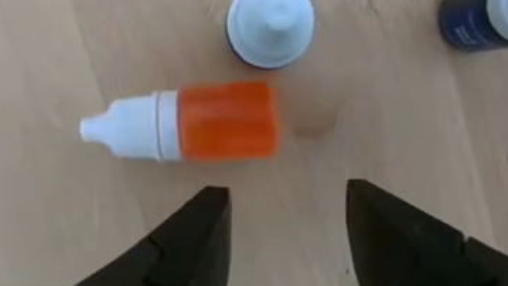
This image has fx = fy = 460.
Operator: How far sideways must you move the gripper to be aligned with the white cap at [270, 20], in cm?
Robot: 0.6cm to the left, approximately.
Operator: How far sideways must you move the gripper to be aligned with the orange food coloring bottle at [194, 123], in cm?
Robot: 2.2cm to the left, approximately.
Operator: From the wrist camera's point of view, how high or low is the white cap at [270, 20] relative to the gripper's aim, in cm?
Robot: Shift 4.4cm up to line up.
